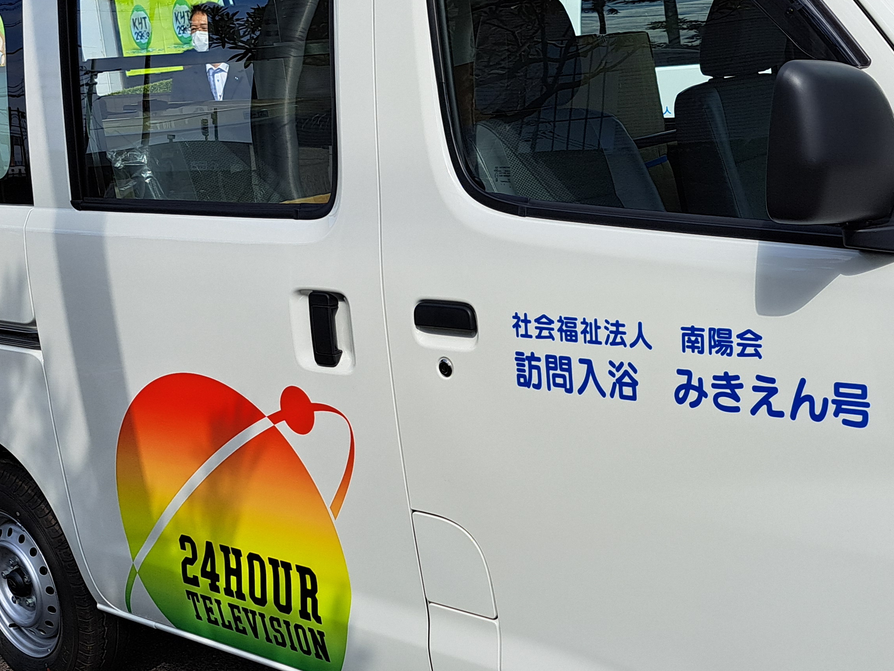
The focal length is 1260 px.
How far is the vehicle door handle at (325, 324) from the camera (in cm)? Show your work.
Opposite edges: (324, 290), (326, 367)
Real size ≈ 13.5 cm
Size in the image = √((326 - 324)² + (367 - 290)²) = 77 px
Distance = focal length · real size / size in the image = 1260 · 13.5 / 77 = 220.9 cm
